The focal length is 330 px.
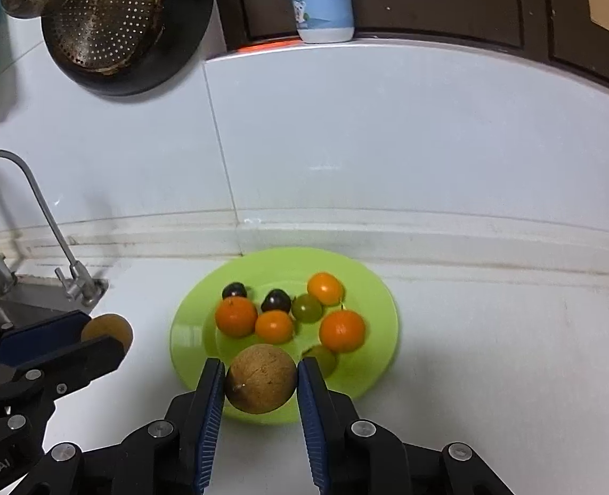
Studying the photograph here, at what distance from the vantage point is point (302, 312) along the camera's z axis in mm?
304

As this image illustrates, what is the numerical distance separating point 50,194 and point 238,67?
380 millimetres

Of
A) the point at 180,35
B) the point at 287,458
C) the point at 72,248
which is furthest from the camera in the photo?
the point at 72,248

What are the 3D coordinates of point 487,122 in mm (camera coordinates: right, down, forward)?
(194, -133, 288)

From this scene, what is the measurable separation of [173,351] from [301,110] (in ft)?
0.88

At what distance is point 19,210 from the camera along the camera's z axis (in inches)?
17.57

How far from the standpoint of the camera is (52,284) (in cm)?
43.1

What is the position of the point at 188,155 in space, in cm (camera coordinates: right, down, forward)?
(-13.3, -11.1, 35.9)

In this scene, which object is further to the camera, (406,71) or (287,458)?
(406,71)

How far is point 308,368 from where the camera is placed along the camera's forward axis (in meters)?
0.10

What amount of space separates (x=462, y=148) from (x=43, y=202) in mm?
487

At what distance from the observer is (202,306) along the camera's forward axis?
12.87 inches

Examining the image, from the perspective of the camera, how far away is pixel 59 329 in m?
0.13

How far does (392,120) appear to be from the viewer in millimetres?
308

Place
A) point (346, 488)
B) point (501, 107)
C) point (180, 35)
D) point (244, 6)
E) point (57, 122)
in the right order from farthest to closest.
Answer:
point (57, 122) → point (244, 6) → point (501, 107) → point (180, 35) → point (346, 488)

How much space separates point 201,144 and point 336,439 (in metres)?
0.35

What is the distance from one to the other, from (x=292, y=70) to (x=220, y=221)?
0.21m

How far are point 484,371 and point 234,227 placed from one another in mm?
323

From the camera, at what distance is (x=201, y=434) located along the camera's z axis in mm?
69

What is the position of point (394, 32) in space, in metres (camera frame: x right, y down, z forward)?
(0.109, -0.245, 0.307)

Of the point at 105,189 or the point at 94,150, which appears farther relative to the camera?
the point at 105,189

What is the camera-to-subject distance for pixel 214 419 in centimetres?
8.3

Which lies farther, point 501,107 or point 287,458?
point 501,107
